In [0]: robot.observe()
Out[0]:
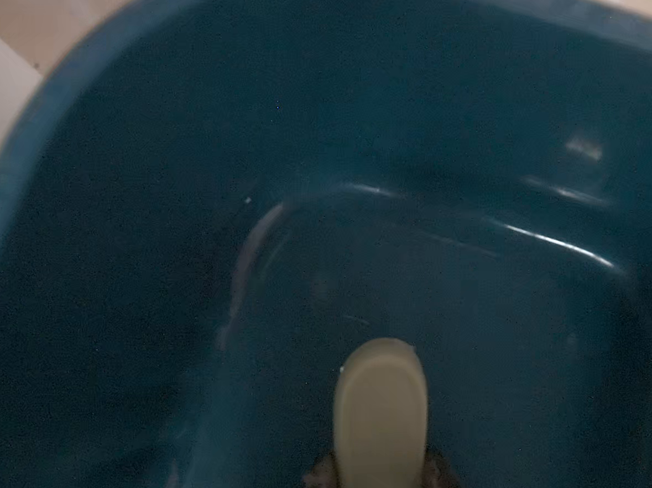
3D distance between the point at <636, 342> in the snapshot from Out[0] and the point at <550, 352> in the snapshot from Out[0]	2.7cm
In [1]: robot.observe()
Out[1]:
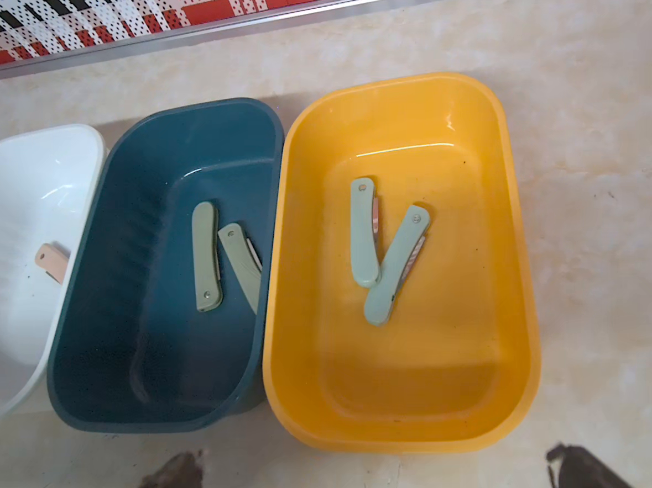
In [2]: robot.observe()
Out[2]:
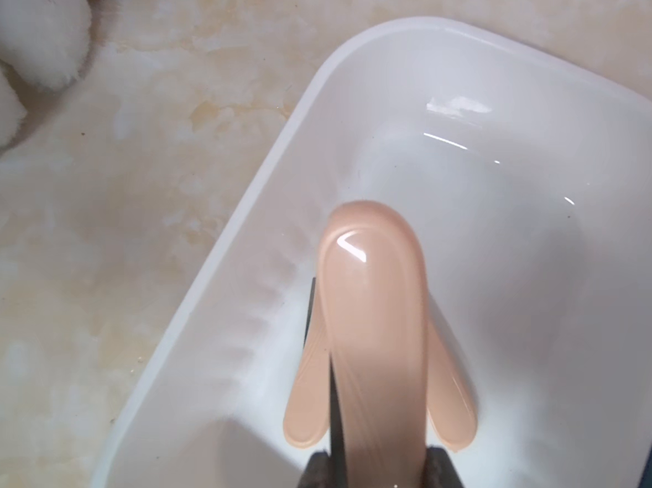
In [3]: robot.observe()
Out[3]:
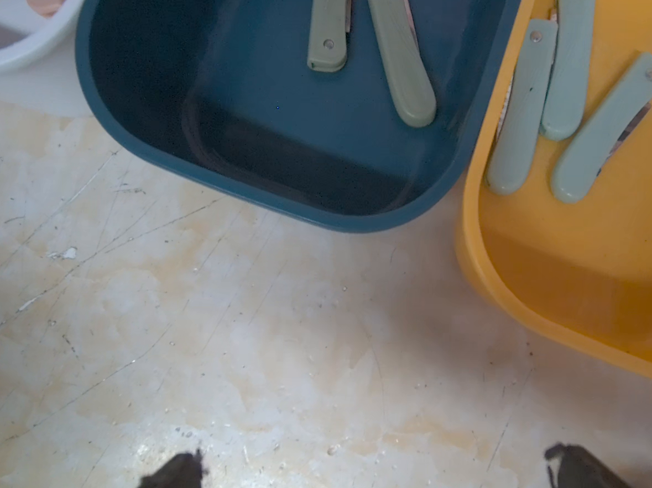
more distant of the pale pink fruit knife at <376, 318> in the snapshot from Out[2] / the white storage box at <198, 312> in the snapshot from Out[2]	the white storage box
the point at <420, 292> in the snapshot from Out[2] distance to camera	7.4cm
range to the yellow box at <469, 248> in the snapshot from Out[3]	14.2cm
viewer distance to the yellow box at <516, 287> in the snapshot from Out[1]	21.7cm
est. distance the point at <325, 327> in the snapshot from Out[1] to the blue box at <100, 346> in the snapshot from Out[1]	18.4cm
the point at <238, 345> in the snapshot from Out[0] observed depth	11.7cm
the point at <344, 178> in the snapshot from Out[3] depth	21.4cm
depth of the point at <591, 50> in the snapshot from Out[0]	6.2cm
